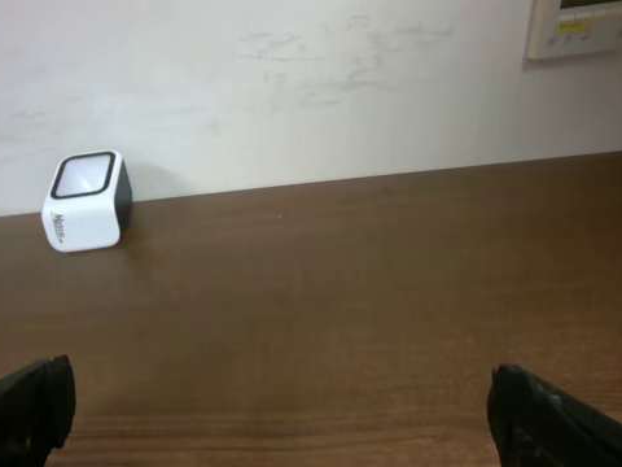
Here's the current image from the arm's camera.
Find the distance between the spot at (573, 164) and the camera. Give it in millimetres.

Looks like 628 millimetres.

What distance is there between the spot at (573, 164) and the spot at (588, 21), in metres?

Straight line: 0.18 metres.

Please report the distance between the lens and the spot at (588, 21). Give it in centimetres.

Around 55 centimetres.

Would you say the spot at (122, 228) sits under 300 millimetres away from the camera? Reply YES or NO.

NO

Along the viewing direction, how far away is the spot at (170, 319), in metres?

Its depth is about 0.38 metres.

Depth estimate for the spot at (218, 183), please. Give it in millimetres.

It's roughly 622 millimetres from the lens.

